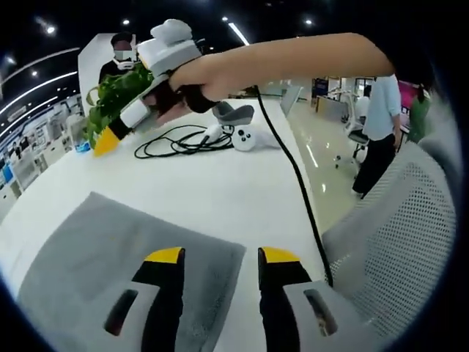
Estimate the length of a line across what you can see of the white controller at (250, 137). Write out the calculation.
Physical size ~ 10.6 cm
Opposite edges: (231, 139), (272, 135)
Size in the image = sqrt((272 - 231)**2 + (139 - 135)**2) = 41 px
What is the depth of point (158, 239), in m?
0.179
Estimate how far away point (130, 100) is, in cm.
34.7
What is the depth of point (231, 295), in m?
0.123
